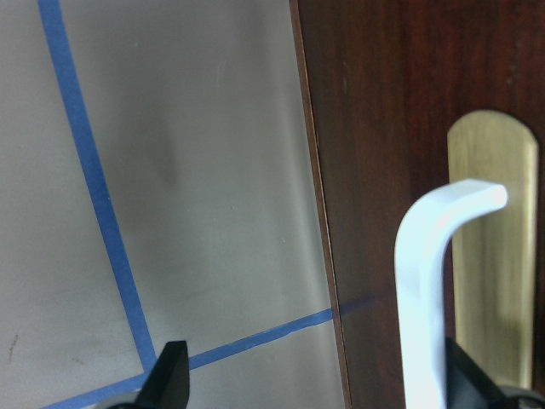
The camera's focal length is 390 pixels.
Question: If I'm looking through this camera, how far away is the surface at (234, 284) (meters)? Digits only.
Answer: 0.273

Question: Which has more distance from the camera: the surface at (32, 123) or the surface at (496, 239)?
Answer: surface at (32, 123)

Question: At what distance from the camera does the surface at (439, 16) appear (meters)? Digits only.
Answer: 0.132

Question: Which lies at a shorter distance from the camera: the surface at (227, 300) or the surface at (70, 164)?
Answer: surface at (70, 164)

Question: How far is the surface at (439, 16) away from the surface at (227, 300) (meters)? Digits only.
Answer: 0.211

Question: Please compute the straight-line distance between the surface at (496, 239) and the surface at (280, 156). Use meters. Digits only.
Answer: 0.160

